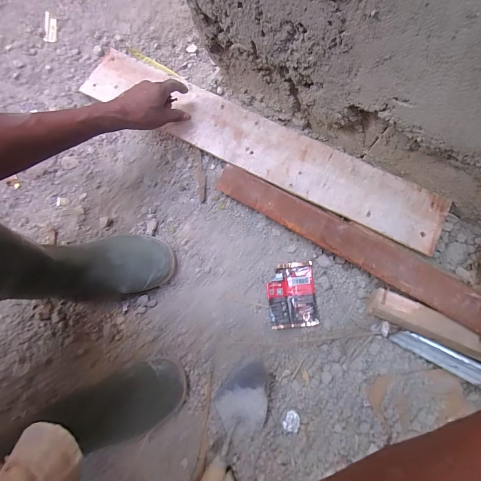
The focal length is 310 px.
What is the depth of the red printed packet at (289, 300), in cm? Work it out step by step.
Edges: (287, 263), (295, 328)
True size ≈ 12.0 cm
Apparent size = √((295 − 287)² + (328 − 263)²) = 65 px
Distance from the camera = focal length × true size / apparent size = 310 × 12.0 / 65 = 57.2 cm
